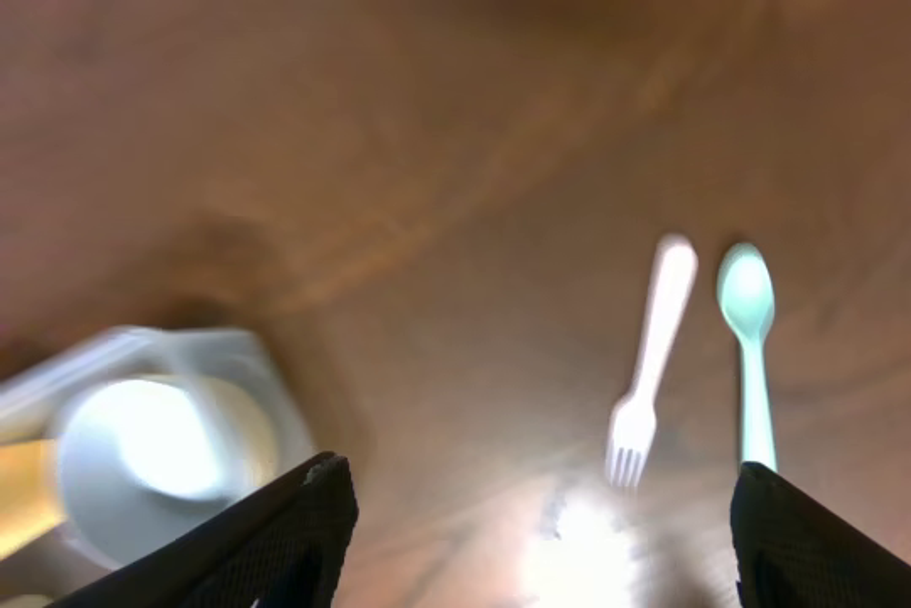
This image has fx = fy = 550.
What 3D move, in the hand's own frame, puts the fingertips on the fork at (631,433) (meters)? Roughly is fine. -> 0.06 metres right; 0.16 metres down; 0.22 metres forward.
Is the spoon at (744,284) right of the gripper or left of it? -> Right.
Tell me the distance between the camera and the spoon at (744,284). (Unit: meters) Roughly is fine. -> 0.34 metres.
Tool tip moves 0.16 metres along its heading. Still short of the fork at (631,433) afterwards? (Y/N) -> Y.
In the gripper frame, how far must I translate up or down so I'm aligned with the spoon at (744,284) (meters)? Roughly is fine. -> 0.06 metres down.
